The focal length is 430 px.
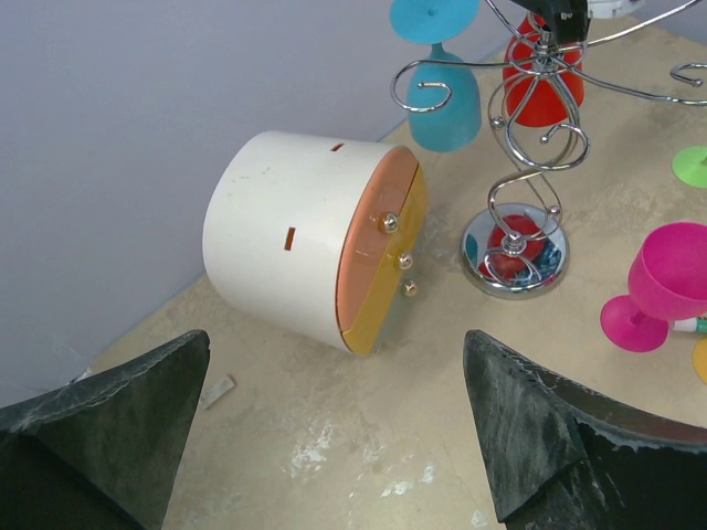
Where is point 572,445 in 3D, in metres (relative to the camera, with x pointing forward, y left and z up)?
(0.076, -0.038, -0.032)

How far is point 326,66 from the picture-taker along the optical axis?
62.5 cm

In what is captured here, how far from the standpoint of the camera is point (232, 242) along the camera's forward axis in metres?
0.44

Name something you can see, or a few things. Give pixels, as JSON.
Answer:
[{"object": "blue glass", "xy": [447, 127]}, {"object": "red glass", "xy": [544, 83]}]

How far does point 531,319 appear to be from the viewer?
0.56 metres

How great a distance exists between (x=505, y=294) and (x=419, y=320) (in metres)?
0.12

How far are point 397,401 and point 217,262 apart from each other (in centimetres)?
28.5

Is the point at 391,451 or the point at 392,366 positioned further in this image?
the point at 392,366

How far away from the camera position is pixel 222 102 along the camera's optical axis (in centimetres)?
56.2

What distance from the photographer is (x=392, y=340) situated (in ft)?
1.94

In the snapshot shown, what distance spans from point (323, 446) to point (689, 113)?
728 mm

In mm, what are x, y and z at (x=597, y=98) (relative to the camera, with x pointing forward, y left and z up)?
(699, -392, 279)

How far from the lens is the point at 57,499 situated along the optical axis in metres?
0.07

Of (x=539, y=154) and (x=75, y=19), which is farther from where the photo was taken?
(x=539, y=154)

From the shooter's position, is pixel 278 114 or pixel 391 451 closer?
pixel 391 451

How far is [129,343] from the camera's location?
687mm

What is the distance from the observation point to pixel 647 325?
52.1 centimetres

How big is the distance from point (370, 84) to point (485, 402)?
26.15 inches
